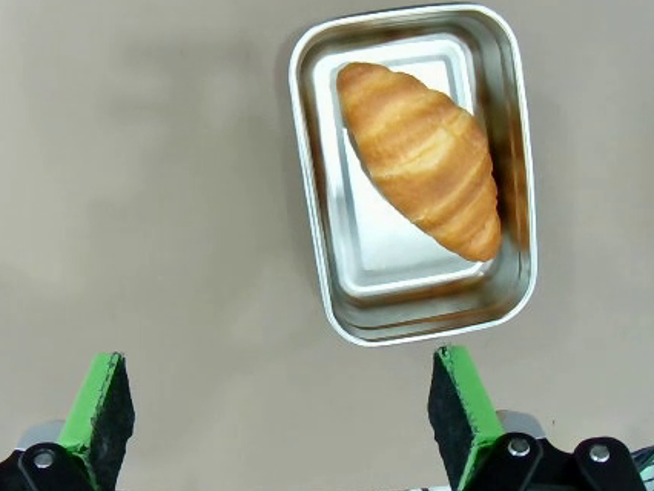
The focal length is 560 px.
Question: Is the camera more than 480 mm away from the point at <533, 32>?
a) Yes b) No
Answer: b

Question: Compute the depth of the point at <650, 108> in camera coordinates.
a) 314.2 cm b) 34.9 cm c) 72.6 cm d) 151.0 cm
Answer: b

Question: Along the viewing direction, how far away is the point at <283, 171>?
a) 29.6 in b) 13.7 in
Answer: b

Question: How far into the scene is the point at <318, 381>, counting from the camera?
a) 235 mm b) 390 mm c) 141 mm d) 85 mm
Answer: b

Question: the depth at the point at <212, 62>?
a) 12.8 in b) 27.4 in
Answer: a

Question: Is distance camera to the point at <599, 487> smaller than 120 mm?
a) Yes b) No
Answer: a

